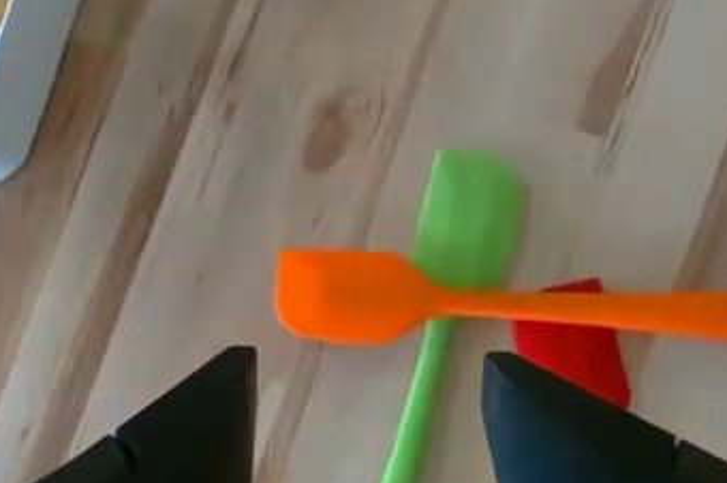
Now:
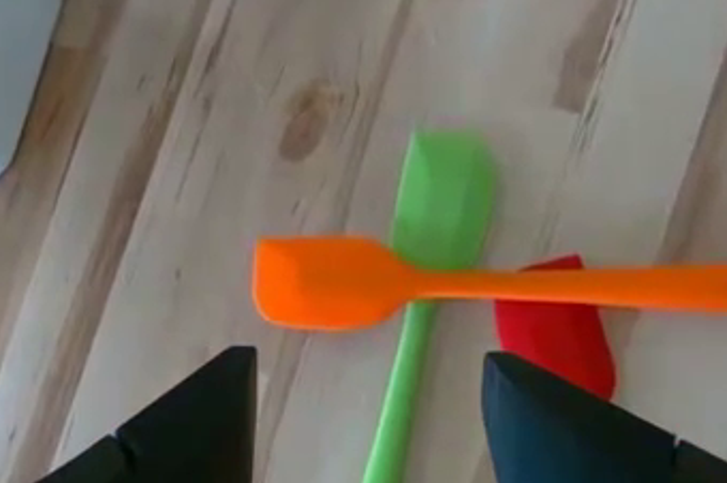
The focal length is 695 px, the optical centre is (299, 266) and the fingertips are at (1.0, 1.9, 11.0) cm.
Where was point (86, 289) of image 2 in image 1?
[102, 291]
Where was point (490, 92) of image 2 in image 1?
[518, 112]
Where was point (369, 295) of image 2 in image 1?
[391, 310]
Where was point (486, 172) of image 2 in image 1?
[510, 192]
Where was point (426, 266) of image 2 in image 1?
[448, 283]
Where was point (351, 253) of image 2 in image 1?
[373, 267]
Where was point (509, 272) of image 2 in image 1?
[530, 293]
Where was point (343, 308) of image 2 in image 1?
[364, 322]
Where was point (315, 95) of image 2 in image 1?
[340, 105]
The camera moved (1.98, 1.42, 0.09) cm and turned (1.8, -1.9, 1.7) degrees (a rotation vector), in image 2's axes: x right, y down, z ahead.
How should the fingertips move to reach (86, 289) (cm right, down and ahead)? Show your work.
Match in image 1: (102, 291)
Lens distortion: small
Without the rotation = (102, 291) rotated by (-1.8, 1.9, -1.7) degrees = (127, 318)
Disparity in x = 127 − 86 = 41 px
Pixels from centre = 127 − 299 = -172 px
Depth = (focal length × move right − pixels from centre × move ahead) / disparity = (695 × 1.98 − (-172) × 0.09) / 41 = (1376.1 − (-15.48)) / 41 = 1391.58 / 41 = 33.9 cm
Right of the camera = (x − centre x) × depth / focal length = (86 − 299) × 33.9 / 695 = -10.4 cm
Down from the camera = (y − centre y) × depth / focal length = (289 − 266) × 33.9 / 695 = 1.1 cm
From the fingertips = (right, down, depth) − fingertips = (-10.4, 1.1, 33.9) − (1.0, 1.9, 11.0) = (-11.4, -0.8, 22.9) cm
Between the fingers? no
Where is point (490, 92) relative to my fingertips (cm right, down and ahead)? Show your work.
Match in image 1: (518, 112)
Lens distortion: small
Without the rotation = (518, 112) rotated by (-1.8, 1.9, -1.7) degrees = (538, 126)
Disparity in x = 538 − 490 = 48 px
Pixels from centre = 538 − 299 = 239 px
Depth = (focal length × move right − pixels from centre × move ahead) / disparity = (695 × 1.98 − 239 × 0.09) / 48 = (1376.1 − 21.51) / 48 = 1354.59 / 48 = 28.2 cm
Right of the camera = (x − centre x) × depth / focal length = (490 − 299) × 28.2 / 695 = 7.7 cm
Down from the camera = (y − centre y) × depth / focal length = (92 − 266) × 28.2 / 695 = -7.1 cm
From the fingertips = (right, down, depth) − fingertips = (7.7, -7.1, 28.2) − (1.0, 1.9, 11.0) = (6.7, -9.0, 17.2) cm
Between the fingers? no
